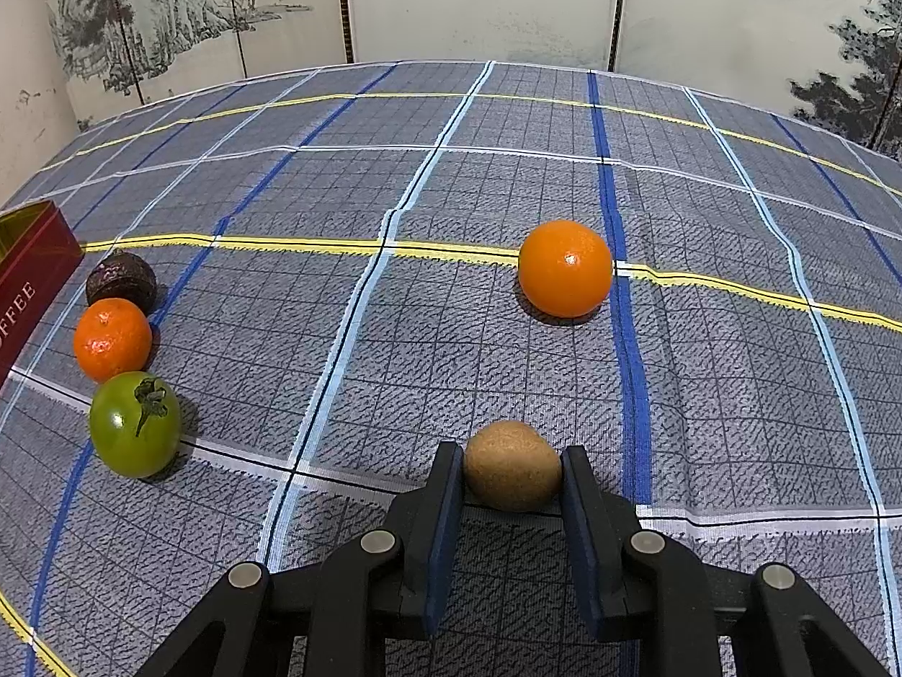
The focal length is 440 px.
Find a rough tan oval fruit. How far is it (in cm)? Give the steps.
Pixel: (511, 465)
Opposite edges: (512, 421), (512, 512)
Size in pixels = 512 − 421 = 91 px
True size ≈ 2.4 cm
Depth = focal length × true size ÷ size in pixels = 440 × 2.4 ÷ 91 = 11.6 cm
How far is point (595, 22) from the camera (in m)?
0.598
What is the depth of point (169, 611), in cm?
8.7
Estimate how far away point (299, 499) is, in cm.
11.8
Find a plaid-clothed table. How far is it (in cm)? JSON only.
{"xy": [729, 404], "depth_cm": 14.2}
